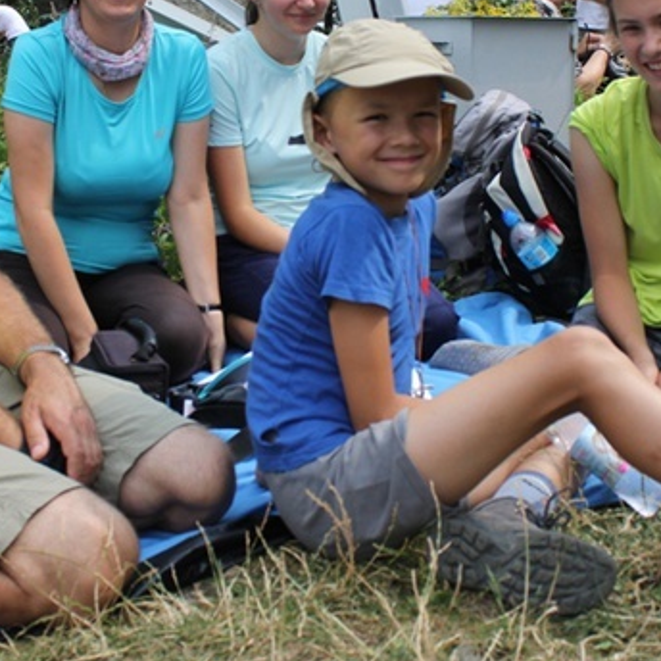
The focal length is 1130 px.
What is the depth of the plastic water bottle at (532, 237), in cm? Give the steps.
Edges: (509, 238), (563, 238)
True span ≈ 19.9 cm
Span in pixels = 563 - 509 = 54 px
Depth = focal length * true span / span in pixels = 1130 * 19.9 / 54 = 416.4 cm
